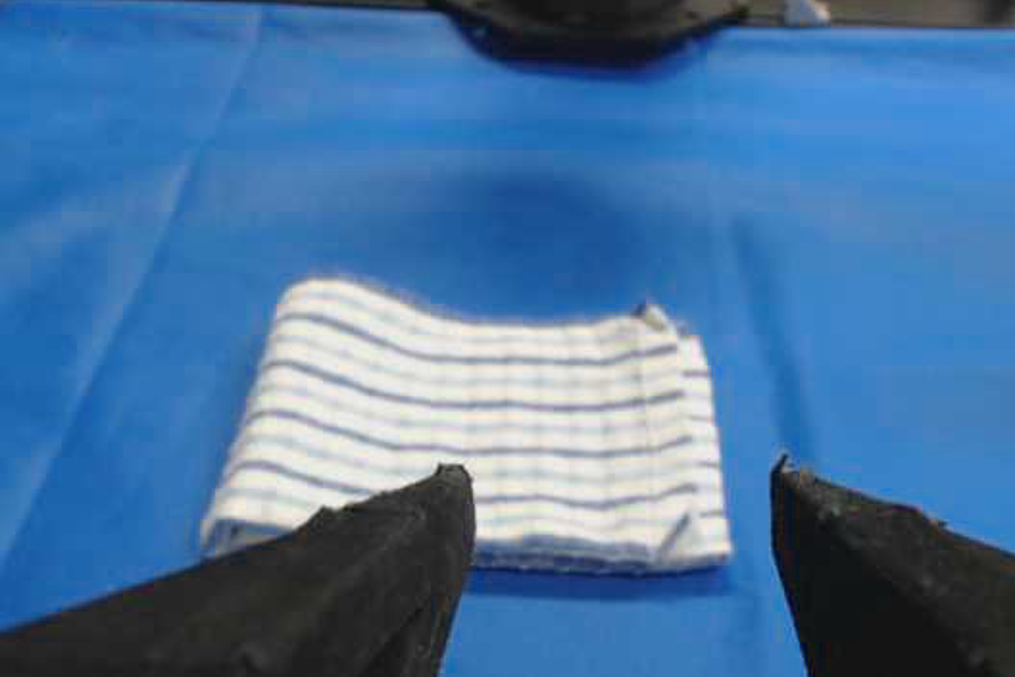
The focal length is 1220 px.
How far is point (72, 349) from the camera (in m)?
0.51
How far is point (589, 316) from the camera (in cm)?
55.0
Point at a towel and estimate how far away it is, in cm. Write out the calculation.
Location: (479, 424)
Endpoints: (242, 414), (719, 436)
Size in the image = √((719 − 242)² + (436 − 414)²) = 478 px
Real size ≈ 18.2 cm
Distance from the camera = focal length × real size / size in the image = 1220 × 18.2 / 478 = 46.5 cm
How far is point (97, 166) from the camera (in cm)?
62.5
